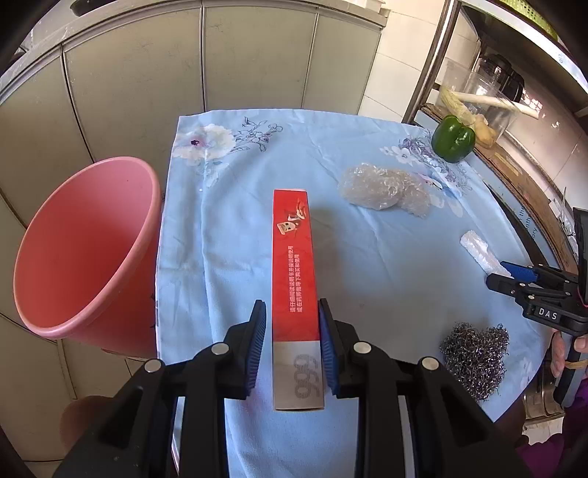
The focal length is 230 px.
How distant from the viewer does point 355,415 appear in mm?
113

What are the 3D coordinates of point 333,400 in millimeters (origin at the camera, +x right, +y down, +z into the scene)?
(26, 95, 119)

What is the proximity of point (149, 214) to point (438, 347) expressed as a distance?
0.262m

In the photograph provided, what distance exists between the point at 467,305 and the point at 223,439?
0.230 m

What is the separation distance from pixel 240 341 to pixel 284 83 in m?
0.858

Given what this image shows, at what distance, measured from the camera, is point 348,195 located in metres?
0.207

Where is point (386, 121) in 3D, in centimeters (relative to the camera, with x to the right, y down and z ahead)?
(16.9, -23.0, 33.4)

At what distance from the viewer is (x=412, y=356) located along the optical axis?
0.458 ft

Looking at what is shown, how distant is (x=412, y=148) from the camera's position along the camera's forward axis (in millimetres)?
313

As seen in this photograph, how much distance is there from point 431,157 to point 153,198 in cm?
40.2

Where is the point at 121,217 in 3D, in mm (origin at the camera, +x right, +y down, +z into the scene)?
(-252, -48, 263)

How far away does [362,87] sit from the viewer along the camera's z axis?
0.847 metres

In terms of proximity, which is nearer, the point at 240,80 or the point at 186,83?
the point at 186,83

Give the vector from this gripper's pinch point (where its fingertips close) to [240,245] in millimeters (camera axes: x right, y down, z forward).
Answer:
(-40, -38, 42)

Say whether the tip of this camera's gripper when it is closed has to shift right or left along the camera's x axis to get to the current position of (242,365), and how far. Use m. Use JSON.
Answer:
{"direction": "left", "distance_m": 0.018}

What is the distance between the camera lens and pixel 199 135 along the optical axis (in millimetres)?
244

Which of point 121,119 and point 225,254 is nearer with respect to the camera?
point 225,254

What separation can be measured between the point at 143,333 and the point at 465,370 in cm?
30.2

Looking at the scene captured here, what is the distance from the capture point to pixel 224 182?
20.5cm

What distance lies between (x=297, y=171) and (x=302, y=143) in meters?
0.057

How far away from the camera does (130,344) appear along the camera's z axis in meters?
0.191

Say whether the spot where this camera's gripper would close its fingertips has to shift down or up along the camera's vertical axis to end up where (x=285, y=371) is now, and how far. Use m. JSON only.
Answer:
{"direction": "down", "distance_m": 0.020}

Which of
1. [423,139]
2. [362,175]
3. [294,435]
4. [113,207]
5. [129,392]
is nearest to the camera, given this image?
[129,392]

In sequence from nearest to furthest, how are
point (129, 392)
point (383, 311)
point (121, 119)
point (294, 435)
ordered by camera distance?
point (129, 392) < point (294, 435) < point (383, 311) < point (121, 119)

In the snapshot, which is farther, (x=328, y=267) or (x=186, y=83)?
(x=186, y=83)

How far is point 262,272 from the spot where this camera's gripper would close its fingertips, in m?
0.043

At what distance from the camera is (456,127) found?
0.889ft
